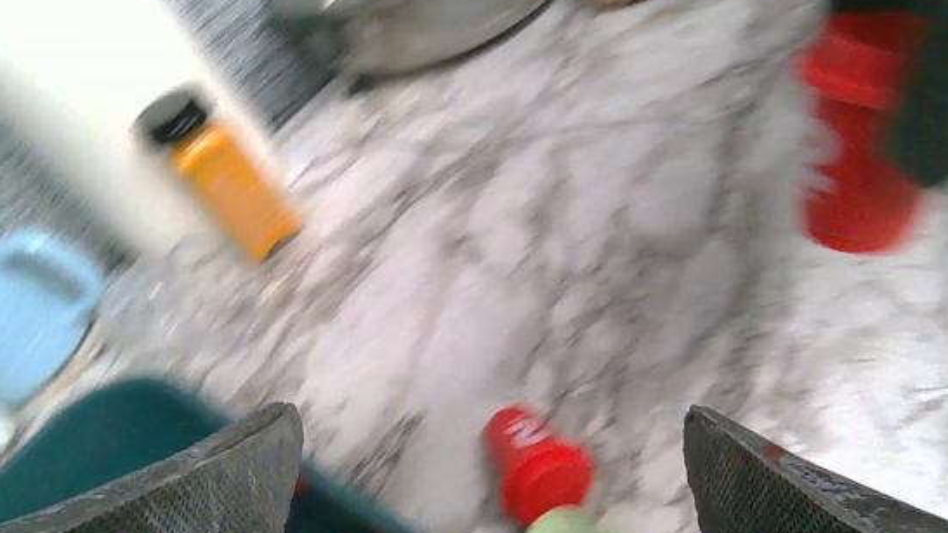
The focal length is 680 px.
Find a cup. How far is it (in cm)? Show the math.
Pixel: (19, 296)
Opposite edges: (21, 233), (21, 401)
Apparent size = 401 − 233 = 168 px
Real size ≈ 10.7 cm
Depth = focal length × real size ÷ apparent size = 680 × 10.7 ÷ 168 = 43.3 cm
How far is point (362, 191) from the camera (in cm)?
45.9
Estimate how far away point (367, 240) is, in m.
0.422
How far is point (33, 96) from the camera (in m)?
0.380
